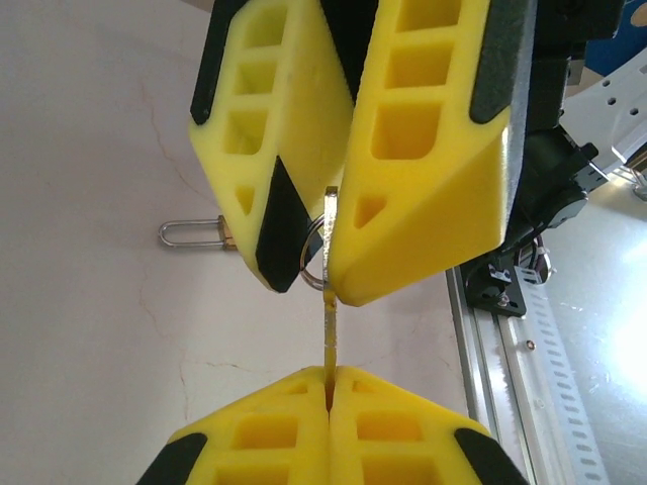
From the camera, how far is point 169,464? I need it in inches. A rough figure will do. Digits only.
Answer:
2
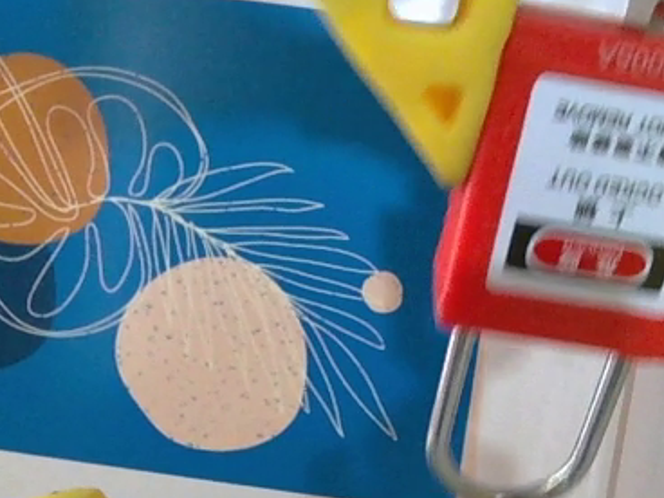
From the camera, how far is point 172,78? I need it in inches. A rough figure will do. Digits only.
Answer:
24
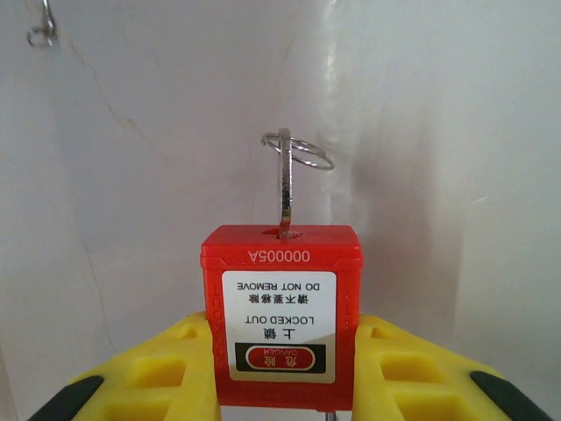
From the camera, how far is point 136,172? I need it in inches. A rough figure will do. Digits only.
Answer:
7
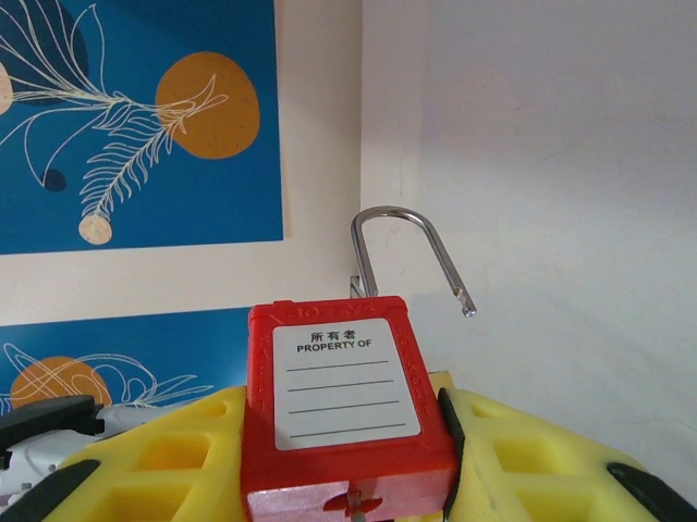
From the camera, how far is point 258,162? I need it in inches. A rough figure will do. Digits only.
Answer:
28
